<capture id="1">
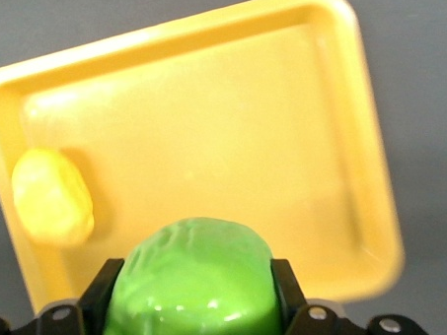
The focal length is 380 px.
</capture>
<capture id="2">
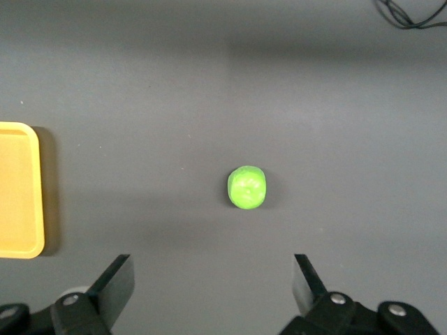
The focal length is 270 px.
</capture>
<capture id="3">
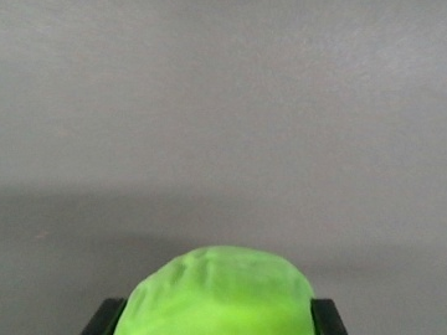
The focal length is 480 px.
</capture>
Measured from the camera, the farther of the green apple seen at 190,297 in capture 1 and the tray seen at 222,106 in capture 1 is the tray.
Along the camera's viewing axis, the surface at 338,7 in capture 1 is 29.8 cm out.
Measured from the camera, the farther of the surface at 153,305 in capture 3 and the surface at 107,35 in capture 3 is the surface at 107,35 in capture 3.
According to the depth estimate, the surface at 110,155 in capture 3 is 27.3 cm from the camera.
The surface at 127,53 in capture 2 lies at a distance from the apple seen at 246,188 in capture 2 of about 33.1 cm.
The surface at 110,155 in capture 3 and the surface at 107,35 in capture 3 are 6.7 cm apart.
